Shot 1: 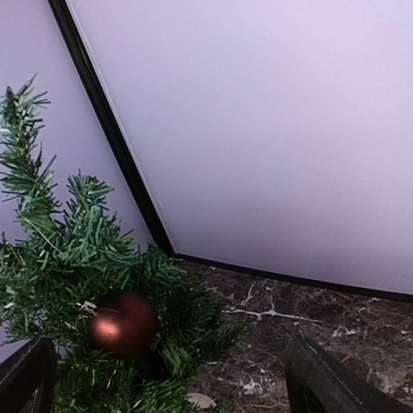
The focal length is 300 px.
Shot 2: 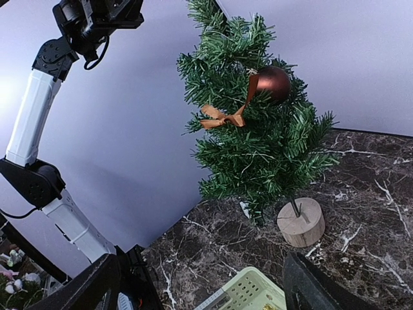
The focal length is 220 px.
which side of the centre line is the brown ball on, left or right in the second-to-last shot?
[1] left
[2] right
1

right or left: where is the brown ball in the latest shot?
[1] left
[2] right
2

